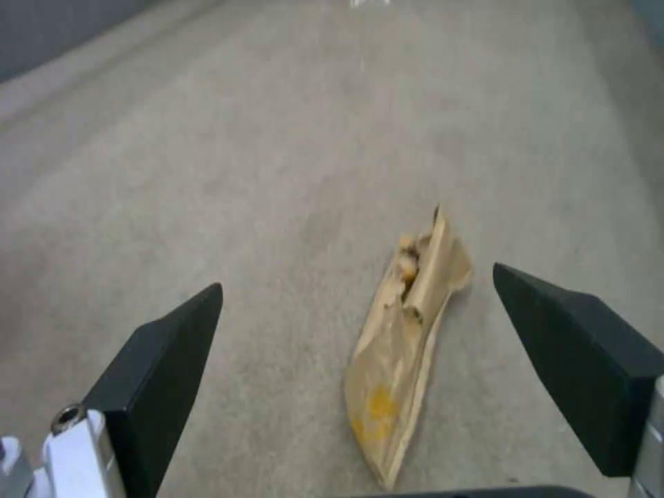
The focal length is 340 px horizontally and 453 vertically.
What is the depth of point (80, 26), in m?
0.793
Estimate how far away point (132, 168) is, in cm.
48.9
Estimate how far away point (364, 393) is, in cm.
24.4
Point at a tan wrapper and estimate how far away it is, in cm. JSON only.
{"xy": [404, 346], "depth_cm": 25.1}
